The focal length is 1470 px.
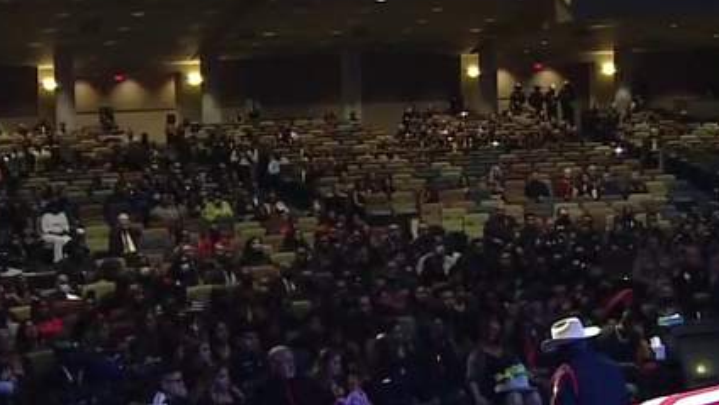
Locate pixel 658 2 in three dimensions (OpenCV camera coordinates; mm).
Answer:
(5750, -3844, 28092)

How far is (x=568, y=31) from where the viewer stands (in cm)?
3218

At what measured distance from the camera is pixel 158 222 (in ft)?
66.8

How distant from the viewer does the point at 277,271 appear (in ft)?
55.8

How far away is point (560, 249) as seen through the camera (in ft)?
56.7

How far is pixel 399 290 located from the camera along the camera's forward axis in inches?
577

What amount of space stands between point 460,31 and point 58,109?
30.1 ft

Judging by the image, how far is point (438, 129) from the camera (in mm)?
30492

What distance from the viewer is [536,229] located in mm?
19096

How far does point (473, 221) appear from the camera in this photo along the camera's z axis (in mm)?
21719

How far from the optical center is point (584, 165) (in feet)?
85.2

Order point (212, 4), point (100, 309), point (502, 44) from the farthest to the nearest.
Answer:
point (502, 44)
point (212, 4)
point (100, 309)

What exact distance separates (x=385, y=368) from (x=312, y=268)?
567cm

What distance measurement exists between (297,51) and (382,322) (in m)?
23.0

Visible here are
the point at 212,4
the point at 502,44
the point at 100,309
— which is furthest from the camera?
the point at 502,44

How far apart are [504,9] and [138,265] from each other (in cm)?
1534

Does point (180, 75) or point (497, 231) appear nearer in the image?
point (497, 231)

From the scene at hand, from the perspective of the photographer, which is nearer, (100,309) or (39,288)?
(100,309)

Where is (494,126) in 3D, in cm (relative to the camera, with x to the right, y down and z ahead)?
(282, -160, 3064)

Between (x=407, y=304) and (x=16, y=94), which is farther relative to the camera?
(x=16, y=94)

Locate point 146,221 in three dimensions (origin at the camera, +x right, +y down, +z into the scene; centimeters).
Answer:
(-297, 26, 2051)

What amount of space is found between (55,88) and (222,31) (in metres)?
4.05

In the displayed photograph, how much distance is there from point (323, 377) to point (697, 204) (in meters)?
14.6
